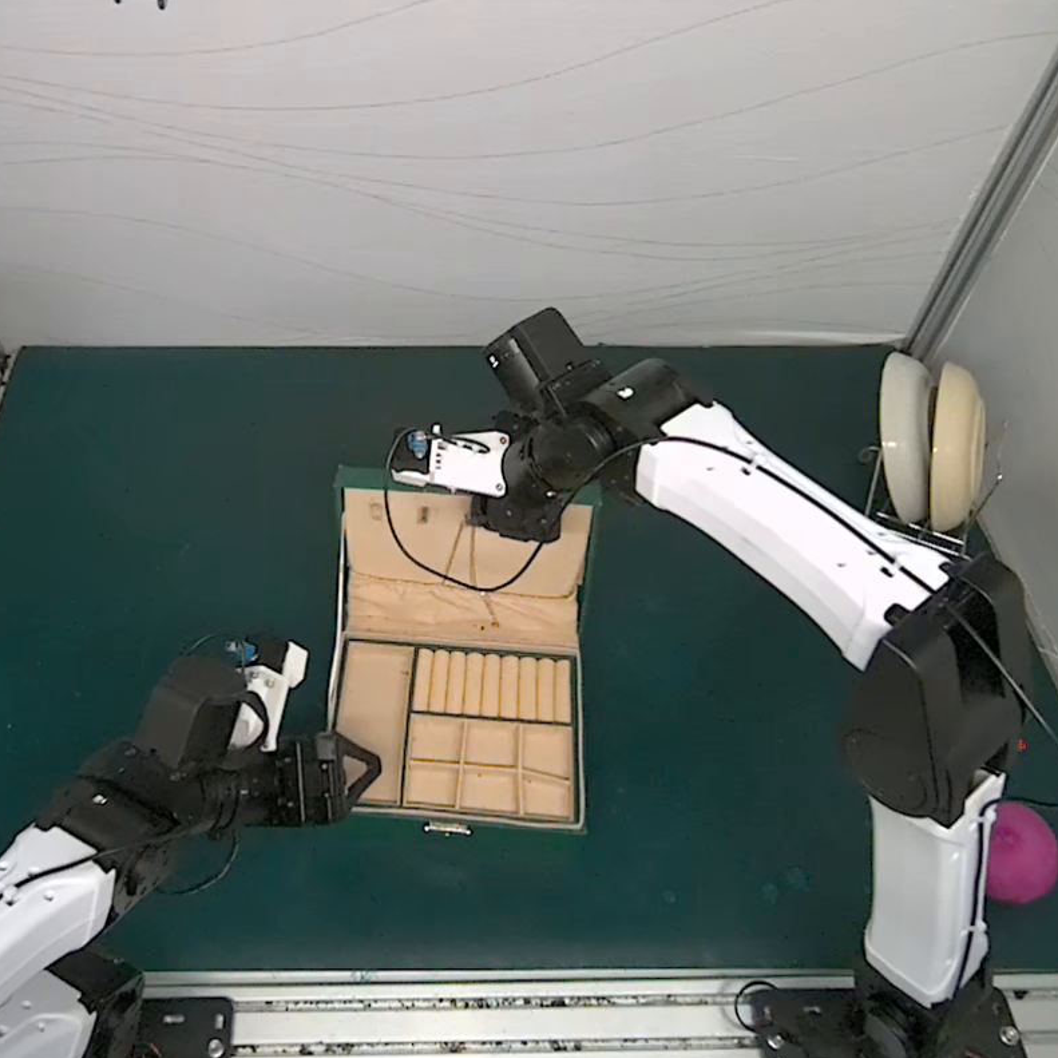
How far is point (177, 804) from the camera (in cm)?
65.3
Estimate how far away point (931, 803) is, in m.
0.514
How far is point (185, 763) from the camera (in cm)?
66.0
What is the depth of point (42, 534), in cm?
106.5
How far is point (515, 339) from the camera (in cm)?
70.0
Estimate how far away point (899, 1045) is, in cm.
65.1
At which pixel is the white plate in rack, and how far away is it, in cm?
(906, 380), 98.0 cm
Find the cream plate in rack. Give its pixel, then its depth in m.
(958, 431), 0.942 m
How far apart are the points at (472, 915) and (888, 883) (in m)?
0.340
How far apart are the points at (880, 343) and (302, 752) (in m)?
0.951
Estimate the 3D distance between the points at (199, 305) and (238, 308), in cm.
4.7
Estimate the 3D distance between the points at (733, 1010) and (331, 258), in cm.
84.3
